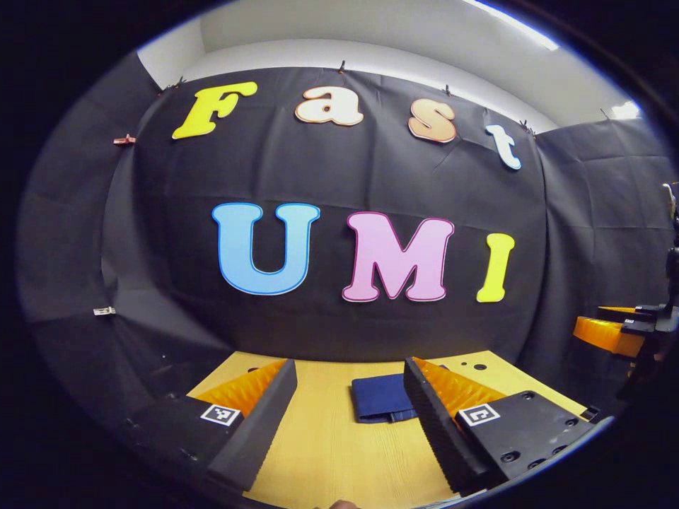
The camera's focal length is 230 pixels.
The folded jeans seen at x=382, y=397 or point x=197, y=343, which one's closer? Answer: folded jeans seen at x=382, y=397
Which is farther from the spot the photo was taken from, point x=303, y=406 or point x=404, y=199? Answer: point x=404, y=199
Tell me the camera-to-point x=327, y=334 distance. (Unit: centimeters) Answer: 72.6
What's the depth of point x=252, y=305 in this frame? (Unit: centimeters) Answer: 68.2
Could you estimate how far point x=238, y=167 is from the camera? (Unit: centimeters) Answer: 62.3
